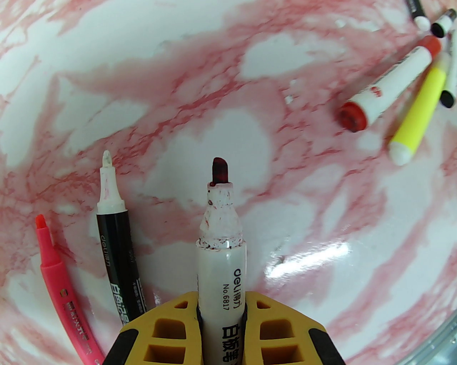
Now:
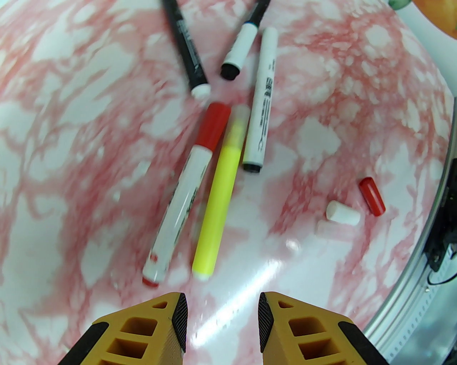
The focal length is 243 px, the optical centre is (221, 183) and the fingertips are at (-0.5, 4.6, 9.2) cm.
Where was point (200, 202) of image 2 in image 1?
[411, 91]
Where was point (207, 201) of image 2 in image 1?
[416, 95]
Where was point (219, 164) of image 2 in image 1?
[432, 75]
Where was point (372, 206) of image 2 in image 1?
out of view
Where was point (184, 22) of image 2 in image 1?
out of view
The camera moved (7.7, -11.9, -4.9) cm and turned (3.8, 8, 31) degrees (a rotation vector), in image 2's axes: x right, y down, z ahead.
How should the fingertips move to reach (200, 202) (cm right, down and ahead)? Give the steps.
In image 1: (411, 91)
Lens distortion: too large to triangulate
Depth by eye ≈ 17.9 cm
Right of the camera = (x - centre x) · depth / focal length = (200 - 221) · 17.9 / 243 = -1.5 cm
Down from the camera = (y - centre y) · depth / focal length = (202 - 183) · 17.9 / 243 = 1.4 cm
Offset = (right, down, depth) - fingertips = (-1.5, 1.4, 17.9) - (-0.5, 4.6, 9.2) = (-1.0, -3.2, 8.7) cm
Between the fingers? no
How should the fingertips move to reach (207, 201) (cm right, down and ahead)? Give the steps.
In image 1: (416, 95)
Lens distortion: too large to triangulate
Depth by eye ≈ 17.9 cm
Right of the camera = (x - centre x) · depth / focal length = (207 - 221) · 17.9 / 243 = -1.0 cm
Down from the camera = (y - centre y) · depth / focal length = (201 - 183) · 17.9 / 243 = 1.3 cm
Offset = (right, down, depth) - fingertips = (-1.0, 1.3, 17.9) - (-0.5, 4.6, 9.2) = (-0.5, -3.3, 8.7) cm
Between the fingers? no
